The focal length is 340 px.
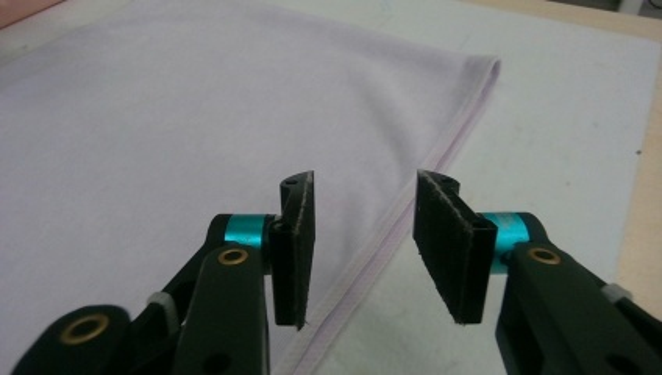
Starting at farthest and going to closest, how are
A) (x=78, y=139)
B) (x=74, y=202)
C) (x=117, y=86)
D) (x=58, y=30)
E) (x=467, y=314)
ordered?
1. (x=58, y=30)
2. (x=117, y=86)
3. (x=78, y=139)
4. (x=74, y=202)
5. (x=467, y=314)

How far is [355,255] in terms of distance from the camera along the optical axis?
0.543ft

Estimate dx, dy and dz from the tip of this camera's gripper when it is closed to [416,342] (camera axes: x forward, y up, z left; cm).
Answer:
(2.7, -5.8, -2.6)

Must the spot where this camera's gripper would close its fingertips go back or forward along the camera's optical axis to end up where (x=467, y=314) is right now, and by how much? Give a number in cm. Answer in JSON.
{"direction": "back", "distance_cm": 3.9}

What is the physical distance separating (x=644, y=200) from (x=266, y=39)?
282mm

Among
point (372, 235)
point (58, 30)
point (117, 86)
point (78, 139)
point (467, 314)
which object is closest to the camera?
point (467, 314)

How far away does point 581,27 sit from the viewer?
26.5cm

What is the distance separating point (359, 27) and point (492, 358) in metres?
0.26

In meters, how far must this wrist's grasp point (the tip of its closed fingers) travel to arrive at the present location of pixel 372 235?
0.06

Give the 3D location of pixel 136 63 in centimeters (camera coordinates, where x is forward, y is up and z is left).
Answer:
(29.1, 10.7, 16.7)

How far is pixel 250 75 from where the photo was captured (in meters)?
0.26

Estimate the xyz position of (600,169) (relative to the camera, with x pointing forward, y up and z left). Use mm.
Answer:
(183, 9, -147)

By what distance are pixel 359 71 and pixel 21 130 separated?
254mm

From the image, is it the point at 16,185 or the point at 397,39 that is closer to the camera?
the point at 16,185

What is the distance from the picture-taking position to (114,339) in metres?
0.05

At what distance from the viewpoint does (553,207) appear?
172 millimetres

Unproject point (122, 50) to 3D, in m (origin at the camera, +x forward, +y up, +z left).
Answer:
(0.306, 0.124, 0.189)

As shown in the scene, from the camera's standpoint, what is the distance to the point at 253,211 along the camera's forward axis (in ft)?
0.61

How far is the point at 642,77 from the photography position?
22.4 cm

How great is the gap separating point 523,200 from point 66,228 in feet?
0.82

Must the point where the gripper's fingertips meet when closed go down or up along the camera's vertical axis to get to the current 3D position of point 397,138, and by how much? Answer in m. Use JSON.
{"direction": "up", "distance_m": 0.037}

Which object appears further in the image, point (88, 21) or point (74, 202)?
point (88, 21)

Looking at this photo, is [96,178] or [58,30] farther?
[58,30]

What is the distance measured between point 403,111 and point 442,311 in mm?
129

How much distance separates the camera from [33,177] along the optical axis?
0.715ft

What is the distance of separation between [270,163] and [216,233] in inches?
5.04

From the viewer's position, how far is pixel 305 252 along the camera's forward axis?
0.268 ft
